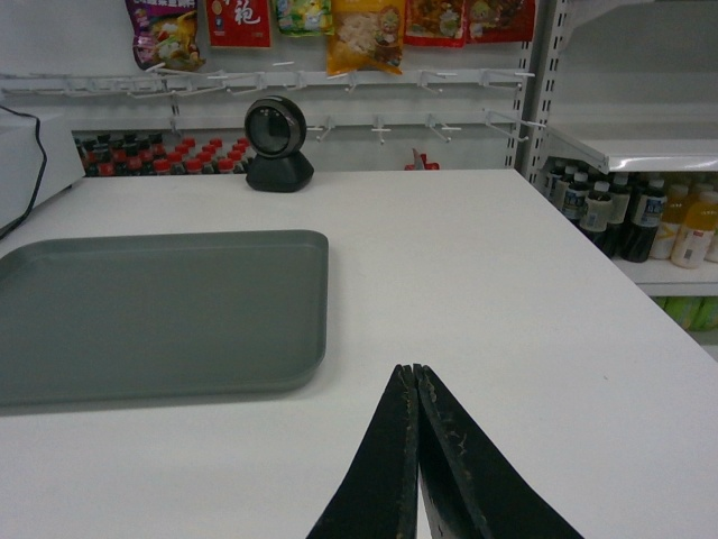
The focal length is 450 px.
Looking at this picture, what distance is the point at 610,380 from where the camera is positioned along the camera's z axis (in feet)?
1.123

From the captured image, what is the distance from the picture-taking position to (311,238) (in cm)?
52.7

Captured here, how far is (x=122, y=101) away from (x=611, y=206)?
1.272 meters

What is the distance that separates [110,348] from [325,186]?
0.438 meters

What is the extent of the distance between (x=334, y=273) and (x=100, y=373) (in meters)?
0.236

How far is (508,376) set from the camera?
347 mm

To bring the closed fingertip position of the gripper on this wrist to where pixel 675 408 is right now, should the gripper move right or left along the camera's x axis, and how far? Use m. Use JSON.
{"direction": "right", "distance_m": 0.209}

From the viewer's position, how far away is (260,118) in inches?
26.92

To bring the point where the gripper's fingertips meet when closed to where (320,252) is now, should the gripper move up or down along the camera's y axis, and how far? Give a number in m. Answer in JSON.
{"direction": "up", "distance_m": 0.052}

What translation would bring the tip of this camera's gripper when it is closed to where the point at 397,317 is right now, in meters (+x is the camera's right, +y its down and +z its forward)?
(0.018, 0.014, 0.314)

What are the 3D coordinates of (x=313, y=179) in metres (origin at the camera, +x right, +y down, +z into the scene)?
(-0.094, -0.168, 0.766)

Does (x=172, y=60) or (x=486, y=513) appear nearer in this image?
(x=486, y=513)

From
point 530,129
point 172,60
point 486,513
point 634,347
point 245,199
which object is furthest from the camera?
point 530,129

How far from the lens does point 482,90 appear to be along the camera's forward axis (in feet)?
3.880

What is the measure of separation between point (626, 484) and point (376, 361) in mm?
185

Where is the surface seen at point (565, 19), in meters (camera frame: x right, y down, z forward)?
(0.489, -0.640, 1.108)

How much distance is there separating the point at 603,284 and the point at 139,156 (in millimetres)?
1084

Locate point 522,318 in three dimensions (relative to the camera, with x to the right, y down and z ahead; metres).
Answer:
(0.141, 0.038, 0.413)

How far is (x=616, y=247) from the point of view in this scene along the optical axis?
1169 mm

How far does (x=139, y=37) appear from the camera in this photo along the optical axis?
106.3 centimetres

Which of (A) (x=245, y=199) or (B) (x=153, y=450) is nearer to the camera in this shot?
(B) (x=153, y=450)

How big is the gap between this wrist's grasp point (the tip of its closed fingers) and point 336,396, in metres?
0.239

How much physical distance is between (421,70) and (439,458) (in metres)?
1.200

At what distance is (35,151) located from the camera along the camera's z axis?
0.635 m

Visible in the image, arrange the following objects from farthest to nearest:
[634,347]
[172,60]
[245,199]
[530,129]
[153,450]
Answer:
[530,129] > [172,60] > [245,199] > [634,347] > [153,450]

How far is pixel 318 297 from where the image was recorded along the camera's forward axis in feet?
1.426

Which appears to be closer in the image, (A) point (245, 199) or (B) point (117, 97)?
(A) point (245, 199)
